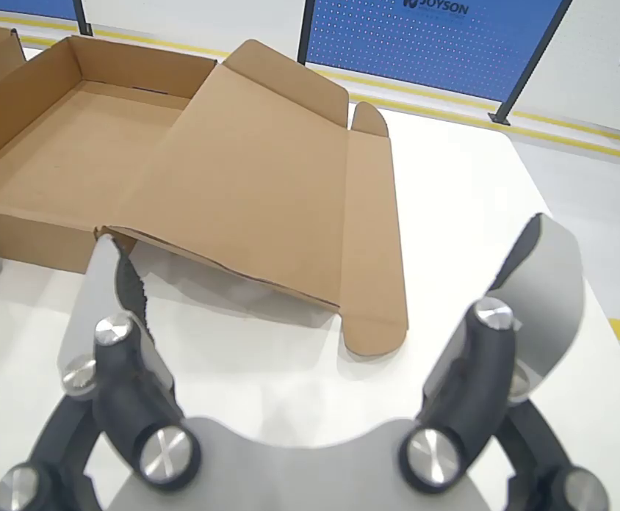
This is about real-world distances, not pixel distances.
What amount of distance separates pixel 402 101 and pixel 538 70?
896mm

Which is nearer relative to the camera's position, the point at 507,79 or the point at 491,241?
the point at 491,241

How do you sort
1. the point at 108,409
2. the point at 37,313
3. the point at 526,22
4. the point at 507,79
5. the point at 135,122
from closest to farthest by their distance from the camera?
the point at 108,409
the point at 37,313
the point at 135,122
the point at 526,22
the point at 507,79

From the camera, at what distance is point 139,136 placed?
428mm

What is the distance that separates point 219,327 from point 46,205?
0.224m

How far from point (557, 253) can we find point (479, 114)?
8.897 ft

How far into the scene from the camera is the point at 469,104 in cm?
239.3

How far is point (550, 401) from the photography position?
12.13 inches

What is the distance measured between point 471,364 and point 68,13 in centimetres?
303.8

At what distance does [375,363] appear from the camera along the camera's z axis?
30.5cm

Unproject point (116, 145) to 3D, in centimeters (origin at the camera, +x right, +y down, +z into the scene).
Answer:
(-23.7, -13.4, 41.2)

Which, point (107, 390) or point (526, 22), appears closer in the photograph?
point (107, 390)

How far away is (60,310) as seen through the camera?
0.935ft

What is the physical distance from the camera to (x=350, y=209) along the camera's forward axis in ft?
1.317

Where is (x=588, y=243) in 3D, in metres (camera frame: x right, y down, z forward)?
(1.348, -0.054, 1.670)

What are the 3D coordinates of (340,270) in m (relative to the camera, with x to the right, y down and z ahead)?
(0.029, 0.014, 0.328)

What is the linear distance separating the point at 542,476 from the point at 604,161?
2942 mm

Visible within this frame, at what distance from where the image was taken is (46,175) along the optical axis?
14.35 inches

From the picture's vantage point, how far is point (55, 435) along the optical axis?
0.248 feet

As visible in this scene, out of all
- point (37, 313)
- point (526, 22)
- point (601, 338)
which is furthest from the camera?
point (526, 22)

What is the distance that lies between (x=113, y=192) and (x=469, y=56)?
8.138ft

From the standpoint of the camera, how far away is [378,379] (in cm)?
29.7

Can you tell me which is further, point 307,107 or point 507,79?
point 507,79
